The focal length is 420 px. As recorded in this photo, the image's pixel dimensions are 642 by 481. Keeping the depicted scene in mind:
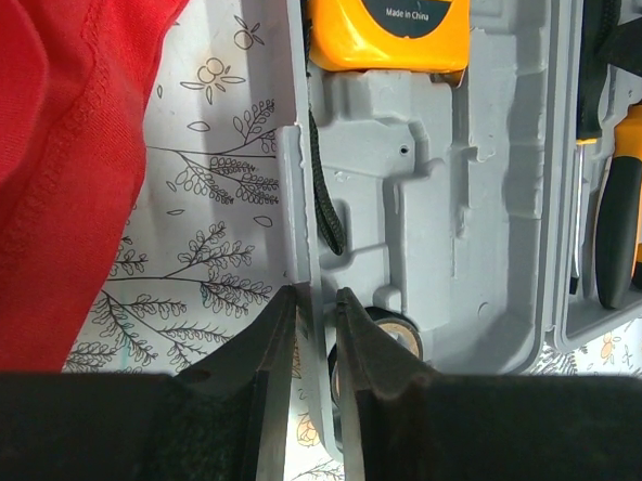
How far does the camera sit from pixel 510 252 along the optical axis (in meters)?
0.195

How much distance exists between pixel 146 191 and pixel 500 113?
141 millimetres

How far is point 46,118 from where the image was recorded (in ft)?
0.293

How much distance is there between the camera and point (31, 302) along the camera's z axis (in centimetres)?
8.4

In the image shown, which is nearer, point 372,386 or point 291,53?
point 372,386

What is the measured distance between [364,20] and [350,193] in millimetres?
53

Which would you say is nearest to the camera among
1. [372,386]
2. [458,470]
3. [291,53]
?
[458,470]

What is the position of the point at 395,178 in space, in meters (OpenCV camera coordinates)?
(0.026, -0.022, 0.150)

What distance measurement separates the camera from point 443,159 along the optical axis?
0.510ft

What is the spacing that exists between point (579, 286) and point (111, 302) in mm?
231

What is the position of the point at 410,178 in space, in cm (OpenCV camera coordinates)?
(3.2, -2.2, 15.1)

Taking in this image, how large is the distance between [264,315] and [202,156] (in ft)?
0.178

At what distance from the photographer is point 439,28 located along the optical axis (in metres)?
0.133

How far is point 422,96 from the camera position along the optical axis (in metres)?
0.145

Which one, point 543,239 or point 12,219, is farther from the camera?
point 543,239

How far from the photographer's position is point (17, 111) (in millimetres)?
77

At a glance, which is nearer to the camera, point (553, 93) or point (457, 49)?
point (457, 49)

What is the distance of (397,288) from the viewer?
6.22 inches

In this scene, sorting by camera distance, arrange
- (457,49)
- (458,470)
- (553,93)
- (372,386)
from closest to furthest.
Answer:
(458,470)
(372,386)
(457,49)
(553,93)

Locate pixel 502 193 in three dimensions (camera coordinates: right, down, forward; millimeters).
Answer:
(81, -21, 186)

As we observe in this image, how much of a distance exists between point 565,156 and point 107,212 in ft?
0.590

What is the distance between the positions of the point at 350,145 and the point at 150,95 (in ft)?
0.207

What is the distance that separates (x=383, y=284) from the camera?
158 millimetres
